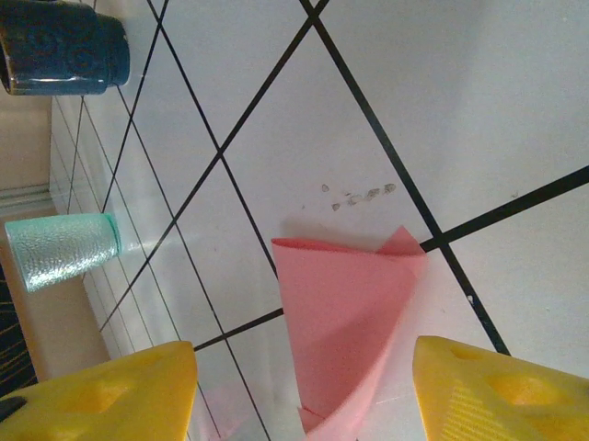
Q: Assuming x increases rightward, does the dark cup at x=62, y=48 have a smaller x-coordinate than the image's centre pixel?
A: yes
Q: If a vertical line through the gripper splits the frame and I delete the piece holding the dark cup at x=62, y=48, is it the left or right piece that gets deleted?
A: left
